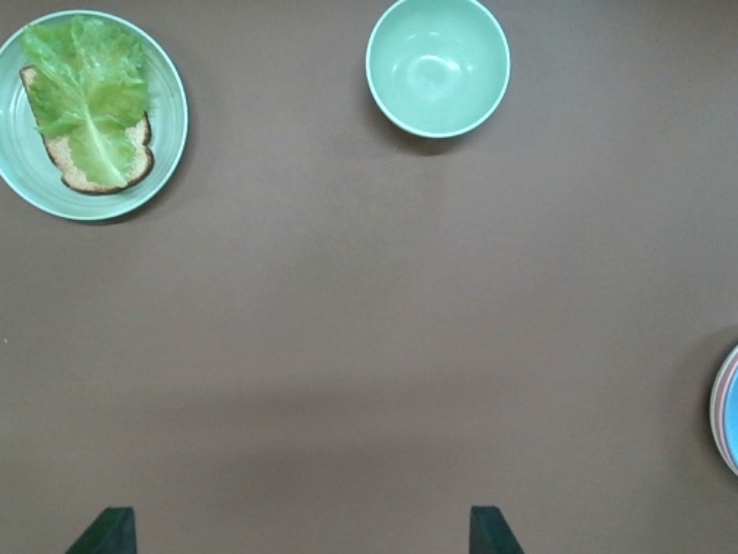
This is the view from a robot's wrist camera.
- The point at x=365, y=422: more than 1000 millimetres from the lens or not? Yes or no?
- No
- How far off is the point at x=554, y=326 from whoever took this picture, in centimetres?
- The camera is 60.6 centimetres from the point at x=554, y=326.
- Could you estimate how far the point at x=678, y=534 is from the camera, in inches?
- 24.5 inches, roughly.
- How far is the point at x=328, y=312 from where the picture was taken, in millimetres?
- The camera is 587 millimetres from the point at x=328, y=312.
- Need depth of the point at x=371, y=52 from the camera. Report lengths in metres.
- The depth is 0.537 metres.
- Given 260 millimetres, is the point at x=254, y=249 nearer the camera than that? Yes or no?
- No
